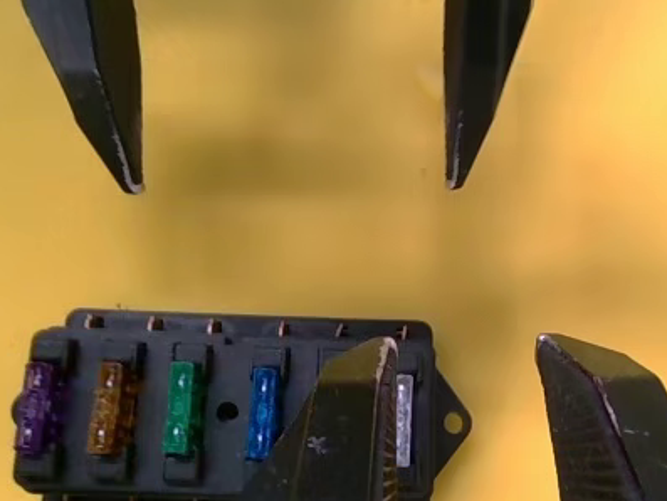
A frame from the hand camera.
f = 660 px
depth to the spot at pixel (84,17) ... 13.0 cm
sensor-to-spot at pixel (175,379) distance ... 14.3 cm
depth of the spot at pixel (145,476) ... 13.9 cm
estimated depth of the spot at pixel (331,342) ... 15.1 cm
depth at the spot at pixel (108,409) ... 13.8 cm
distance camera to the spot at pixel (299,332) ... 15.8 cm
